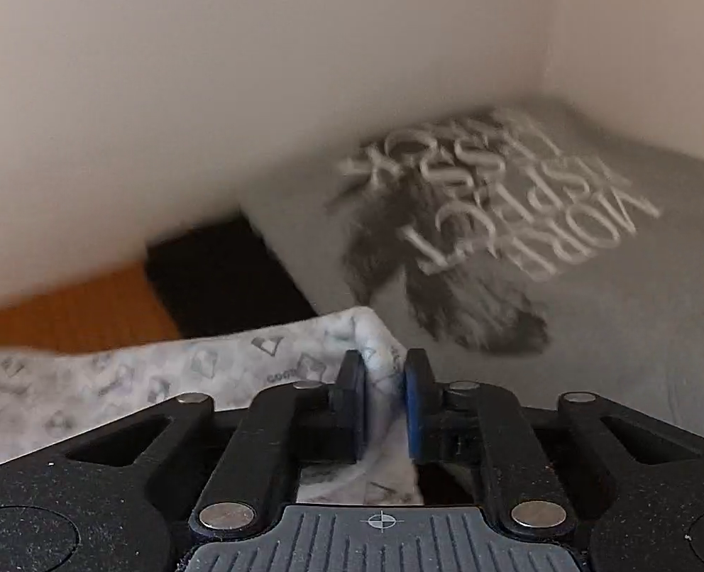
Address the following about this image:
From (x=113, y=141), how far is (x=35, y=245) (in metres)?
0.079

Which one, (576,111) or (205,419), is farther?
(576,111)

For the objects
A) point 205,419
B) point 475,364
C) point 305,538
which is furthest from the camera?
point 475,364

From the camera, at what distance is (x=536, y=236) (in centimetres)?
26.3

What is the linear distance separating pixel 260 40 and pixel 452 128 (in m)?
0.135

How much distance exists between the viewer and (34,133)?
0.243 meters

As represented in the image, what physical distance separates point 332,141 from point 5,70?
0.218 metres

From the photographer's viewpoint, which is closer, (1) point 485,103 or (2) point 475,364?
(2) point 475,364

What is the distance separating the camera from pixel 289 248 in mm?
269

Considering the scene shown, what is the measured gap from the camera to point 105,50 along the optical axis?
241 mm

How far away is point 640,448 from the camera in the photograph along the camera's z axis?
7.2 cm

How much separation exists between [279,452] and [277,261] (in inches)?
8.25

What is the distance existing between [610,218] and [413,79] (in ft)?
0.571

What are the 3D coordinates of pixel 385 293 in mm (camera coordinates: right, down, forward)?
(15, 3, 239)

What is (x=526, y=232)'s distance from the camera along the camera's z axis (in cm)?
26.5

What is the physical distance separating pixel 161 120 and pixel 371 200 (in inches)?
5.16

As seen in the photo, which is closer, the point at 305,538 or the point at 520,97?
the point at 305,538

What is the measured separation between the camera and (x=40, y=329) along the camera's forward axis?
25.8 cm

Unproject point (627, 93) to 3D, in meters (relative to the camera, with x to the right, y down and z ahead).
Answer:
(0.226, -0.155, 0.371)

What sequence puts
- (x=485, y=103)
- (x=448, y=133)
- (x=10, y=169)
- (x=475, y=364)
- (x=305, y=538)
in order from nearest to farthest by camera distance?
1. (x=305, y=538)
2. (x=475, y=364)
3. (x=10, y=169)
4. (x=448, y=133)
5. (x=485, y=103)

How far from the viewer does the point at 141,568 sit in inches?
1.98

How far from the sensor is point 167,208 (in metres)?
0.312

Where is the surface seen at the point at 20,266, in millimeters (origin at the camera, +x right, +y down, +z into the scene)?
(-202, -7, 275)
